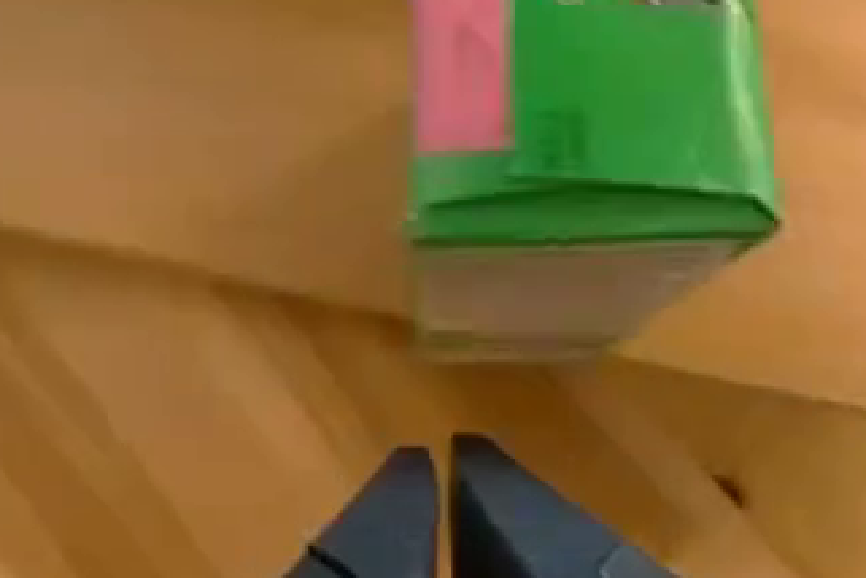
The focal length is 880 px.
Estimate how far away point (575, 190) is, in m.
0.113
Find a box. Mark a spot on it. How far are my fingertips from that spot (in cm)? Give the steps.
Where the fingertips would meet: pixel (445, 472), depth ≈ 10.9 cm
Box: pixel (592, 195), depth ≈ 11.3 cm
Ahead = object depth - fingertip depth = 11.3 - 10.9 = 0.4 cm
Right of the fingertips ≈ 1.9 cm
Down from the fingertips ≈ -3.5 cm
Distance = sqrt(ahead^2 + right^2 + down^2) = sqrt(0.4^2 + 1.9^2 + (-3.5)^2) = 4.0 cm
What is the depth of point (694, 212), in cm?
11.3
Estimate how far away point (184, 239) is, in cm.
23.4
